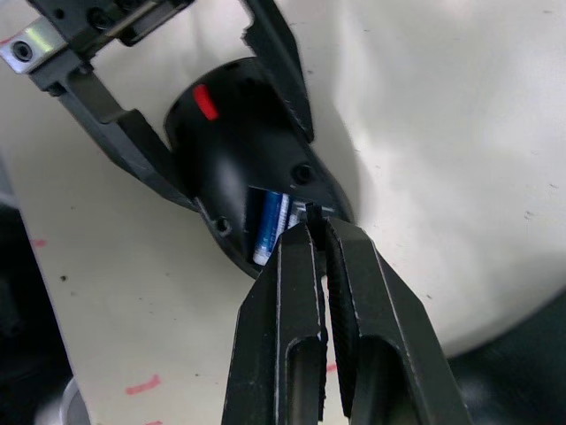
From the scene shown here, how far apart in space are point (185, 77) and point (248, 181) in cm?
7.3

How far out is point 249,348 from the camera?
6.0cm

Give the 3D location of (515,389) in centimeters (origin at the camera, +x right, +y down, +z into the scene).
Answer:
(9.4, 7.1, 13.6)

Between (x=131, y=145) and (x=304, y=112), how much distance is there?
68 millimetres

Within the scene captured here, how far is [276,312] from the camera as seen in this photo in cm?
6.4

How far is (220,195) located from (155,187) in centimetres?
2.7

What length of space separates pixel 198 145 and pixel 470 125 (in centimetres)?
12.0

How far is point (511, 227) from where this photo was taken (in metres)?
0.15

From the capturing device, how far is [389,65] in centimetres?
15.7

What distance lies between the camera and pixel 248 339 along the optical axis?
6.2 centimetres

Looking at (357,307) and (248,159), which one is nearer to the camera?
(357,307)

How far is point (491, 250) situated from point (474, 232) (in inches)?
0.41

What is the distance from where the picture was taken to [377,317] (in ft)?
0.20

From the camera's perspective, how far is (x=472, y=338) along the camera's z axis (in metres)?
0.15

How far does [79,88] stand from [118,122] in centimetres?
1.7

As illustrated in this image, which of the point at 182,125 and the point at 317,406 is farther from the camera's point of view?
the point at 182,125

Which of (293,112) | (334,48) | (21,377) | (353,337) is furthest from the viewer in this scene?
(21,377)

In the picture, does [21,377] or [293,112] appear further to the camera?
[21,377]

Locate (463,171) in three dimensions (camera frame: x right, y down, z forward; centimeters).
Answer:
(8.1, -1.7, 15.1)

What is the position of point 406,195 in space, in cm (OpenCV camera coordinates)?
(5.7, -0.7, 15.6)

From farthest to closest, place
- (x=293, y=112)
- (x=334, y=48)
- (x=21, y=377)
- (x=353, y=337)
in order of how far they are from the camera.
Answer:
(x=21, y=377), (x=334, y=48), (x=293, y=112), (x=353, y=337)

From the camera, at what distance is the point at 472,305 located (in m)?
0.15

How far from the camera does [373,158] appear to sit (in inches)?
6.27
